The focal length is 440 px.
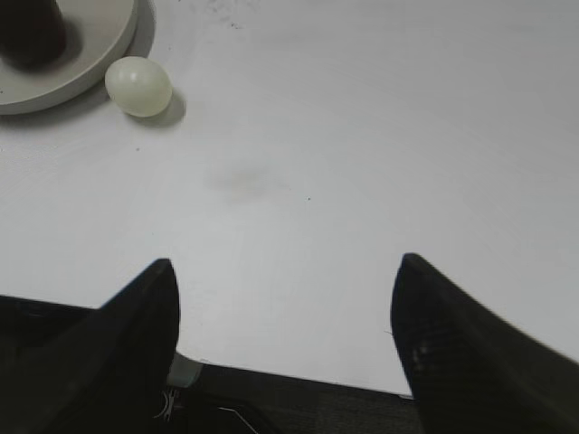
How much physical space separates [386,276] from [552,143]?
0.550 feet

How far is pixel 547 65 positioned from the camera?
0.372m

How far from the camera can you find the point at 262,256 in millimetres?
328

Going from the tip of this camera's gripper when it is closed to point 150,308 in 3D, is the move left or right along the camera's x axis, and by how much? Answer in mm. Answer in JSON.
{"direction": "left", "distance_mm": 29}

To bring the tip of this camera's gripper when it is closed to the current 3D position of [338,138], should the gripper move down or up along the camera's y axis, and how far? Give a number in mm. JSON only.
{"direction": "up", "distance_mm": 76}

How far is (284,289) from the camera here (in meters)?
0.317

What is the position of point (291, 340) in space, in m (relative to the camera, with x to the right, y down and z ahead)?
(0.000, 0.096, 0.304)

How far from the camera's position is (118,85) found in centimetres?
34.0

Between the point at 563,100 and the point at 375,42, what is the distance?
159 mm

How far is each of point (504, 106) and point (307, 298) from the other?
22.1 cm

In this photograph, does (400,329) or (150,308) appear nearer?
(150,308)

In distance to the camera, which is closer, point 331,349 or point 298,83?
point 331,349

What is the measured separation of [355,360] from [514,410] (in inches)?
9.56

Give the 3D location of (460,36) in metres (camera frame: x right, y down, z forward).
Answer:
(0.147, -0.143, 0.389)

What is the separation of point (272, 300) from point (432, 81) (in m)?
0.223

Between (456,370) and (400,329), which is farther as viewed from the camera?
(400,329)

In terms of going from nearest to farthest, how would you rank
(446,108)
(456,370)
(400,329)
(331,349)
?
1. (456,370)
2. (400,329)
3. (331,349)
4. (446,108)

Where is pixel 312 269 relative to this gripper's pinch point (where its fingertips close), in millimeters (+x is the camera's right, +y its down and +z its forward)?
(16, 25, 200)

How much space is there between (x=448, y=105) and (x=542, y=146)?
3.03 inches

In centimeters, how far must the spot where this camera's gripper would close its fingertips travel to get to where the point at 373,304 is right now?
20.2

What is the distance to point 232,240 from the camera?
33.4cm

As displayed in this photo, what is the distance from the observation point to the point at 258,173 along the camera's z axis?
35.3 centimetres

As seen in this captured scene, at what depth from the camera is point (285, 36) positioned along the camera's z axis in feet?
1.320

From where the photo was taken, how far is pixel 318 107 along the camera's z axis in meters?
0.372

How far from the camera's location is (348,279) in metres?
0.316

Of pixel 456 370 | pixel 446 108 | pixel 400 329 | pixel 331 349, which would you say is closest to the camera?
pixel 456 370

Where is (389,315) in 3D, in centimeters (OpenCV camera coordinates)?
(6.7, 7.9, 30.6)
